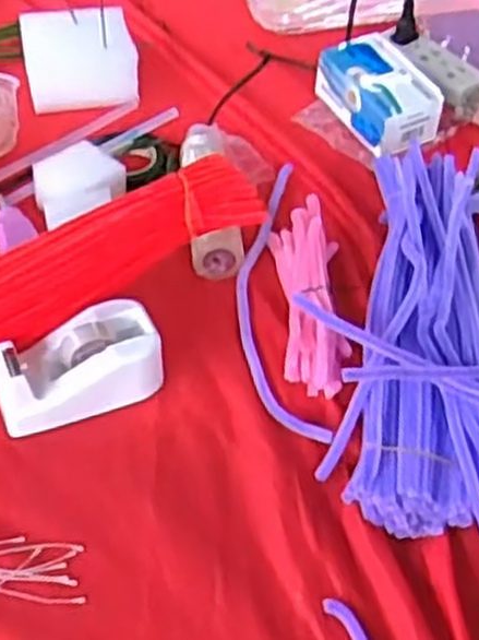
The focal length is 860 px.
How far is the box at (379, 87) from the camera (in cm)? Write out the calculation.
Opposite edges: (331, 47), (426, 142)
Physical size ≈ 11.6 cm
Size in the image = √((426 − 331)² + (142 − 47)²) = 134 px
Distance = focal length × physical size / size in the image = 860 × 11.6 / 134 = 74.4 cm
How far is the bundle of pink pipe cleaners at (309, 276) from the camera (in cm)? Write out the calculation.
Opposite edges: (307, 196), (332, 398)
Physical size ≈ 14.1 cm
Size in the image = √((332 − 307)² + (398 − 196)²) = 204 px
Distance = focal length × physical size / size in the image = 860 × 14.1 / 204 = 59.4 cm
